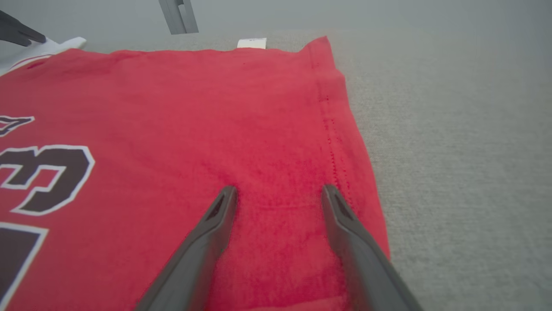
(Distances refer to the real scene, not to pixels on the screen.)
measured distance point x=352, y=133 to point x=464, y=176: 2.3 in
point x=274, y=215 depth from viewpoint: 3.7 in
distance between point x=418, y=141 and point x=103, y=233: 6.3 in
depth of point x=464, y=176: 4.0 in
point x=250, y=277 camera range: 3.1 in
